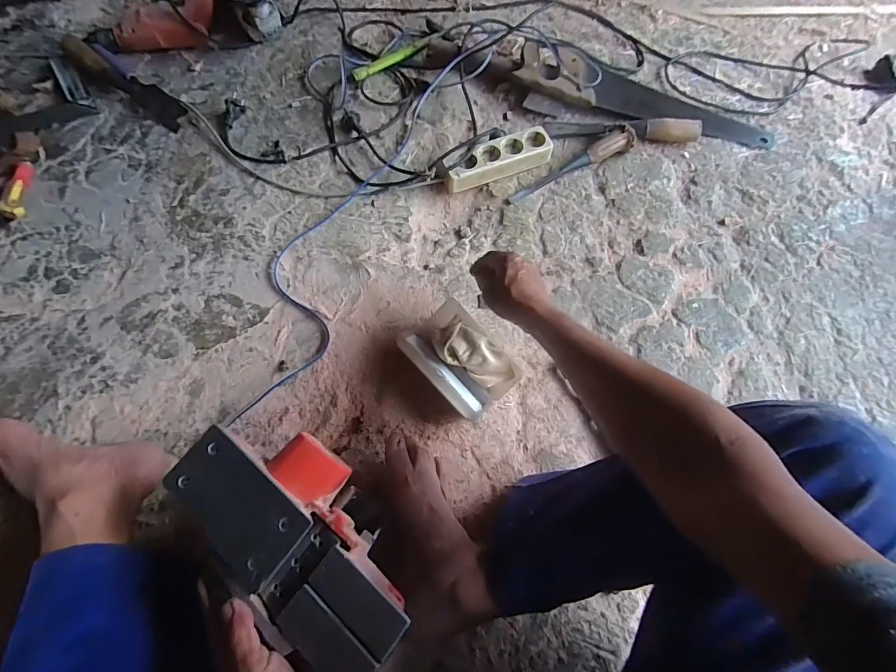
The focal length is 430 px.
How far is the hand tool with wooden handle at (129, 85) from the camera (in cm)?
82.1
